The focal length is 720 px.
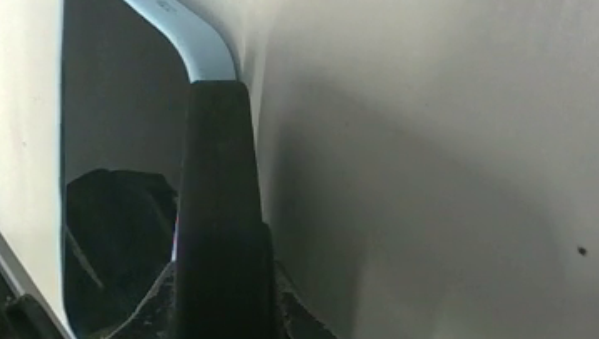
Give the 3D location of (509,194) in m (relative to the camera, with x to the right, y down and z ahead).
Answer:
(0.032, 0.004, 0.116)

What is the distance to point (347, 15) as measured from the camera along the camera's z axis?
0.439ft

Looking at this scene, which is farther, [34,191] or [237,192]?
[34,191]

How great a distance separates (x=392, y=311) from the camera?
0.14 metres

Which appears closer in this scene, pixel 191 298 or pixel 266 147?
pixel 191 298

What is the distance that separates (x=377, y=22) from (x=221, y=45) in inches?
1.83

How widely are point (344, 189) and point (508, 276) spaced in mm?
39

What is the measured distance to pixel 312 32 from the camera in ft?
0.47

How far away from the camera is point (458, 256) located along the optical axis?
12.6cm

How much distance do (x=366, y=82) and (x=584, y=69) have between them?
0.137 ft

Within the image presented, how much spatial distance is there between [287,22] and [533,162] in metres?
0.06

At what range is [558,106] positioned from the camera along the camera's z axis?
0.11m

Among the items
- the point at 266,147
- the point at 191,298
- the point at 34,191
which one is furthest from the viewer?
the point at 34,191

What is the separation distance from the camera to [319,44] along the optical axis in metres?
0.14

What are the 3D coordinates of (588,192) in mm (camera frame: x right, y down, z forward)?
(40, 3, 105)

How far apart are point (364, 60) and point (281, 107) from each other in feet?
0.09

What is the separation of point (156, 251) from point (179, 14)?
64mm

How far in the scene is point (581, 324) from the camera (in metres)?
0.11

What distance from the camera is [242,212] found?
0.11m

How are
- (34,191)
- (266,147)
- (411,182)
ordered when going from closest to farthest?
(411,182), (266,147), (34,191)

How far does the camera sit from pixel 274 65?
15.4 cm

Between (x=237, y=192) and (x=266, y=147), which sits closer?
(x=237, y=192)

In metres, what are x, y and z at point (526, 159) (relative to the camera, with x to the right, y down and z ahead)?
(0.034, -0.001, 0.112)
